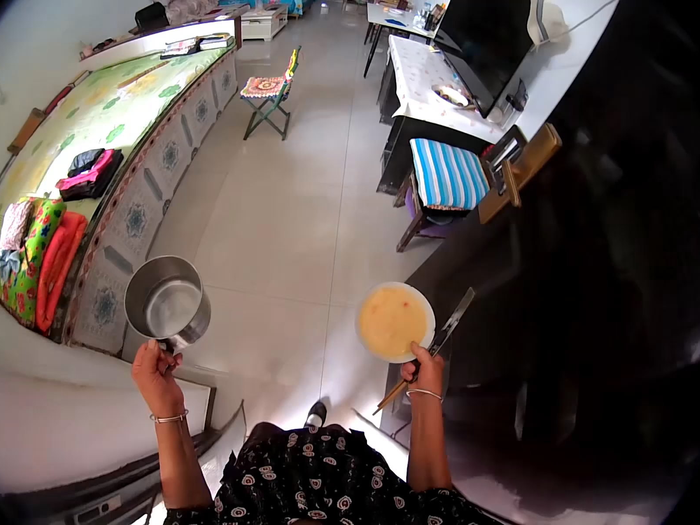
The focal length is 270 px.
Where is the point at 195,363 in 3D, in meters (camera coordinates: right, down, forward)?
(-0.811, 0.536, 1.189)

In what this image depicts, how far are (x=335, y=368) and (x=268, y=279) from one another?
0.59 m

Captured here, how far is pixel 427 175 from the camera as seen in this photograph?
1.20 m

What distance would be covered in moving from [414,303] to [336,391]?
98.5 centimetres

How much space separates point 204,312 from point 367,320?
28.8 cm

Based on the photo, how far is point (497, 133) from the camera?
1.19 m

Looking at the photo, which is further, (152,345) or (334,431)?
(334,431)

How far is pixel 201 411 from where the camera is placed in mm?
958

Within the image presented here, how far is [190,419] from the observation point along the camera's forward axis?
91.0cm

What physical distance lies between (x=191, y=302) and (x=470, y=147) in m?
2.38

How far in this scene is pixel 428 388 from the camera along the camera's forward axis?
0.40 m

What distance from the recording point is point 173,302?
1.293 feet

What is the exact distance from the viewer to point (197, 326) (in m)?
0.40

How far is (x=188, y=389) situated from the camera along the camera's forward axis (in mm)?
987

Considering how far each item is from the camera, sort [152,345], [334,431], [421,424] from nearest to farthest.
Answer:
1. [152,345]
2. [421,424]
3. [334,431]

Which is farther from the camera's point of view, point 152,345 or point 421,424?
point 421,424

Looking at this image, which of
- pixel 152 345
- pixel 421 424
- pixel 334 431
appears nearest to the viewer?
pixel 152 345

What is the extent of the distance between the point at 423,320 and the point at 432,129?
1476mm

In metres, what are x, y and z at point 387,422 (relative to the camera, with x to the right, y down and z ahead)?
(0.185, 0.766, 1.128)

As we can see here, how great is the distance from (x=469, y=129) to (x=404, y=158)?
0.48 meters

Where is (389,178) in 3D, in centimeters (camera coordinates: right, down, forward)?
(26.7, -55.8, 173.9)

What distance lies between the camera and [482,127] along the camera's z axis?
1180mm
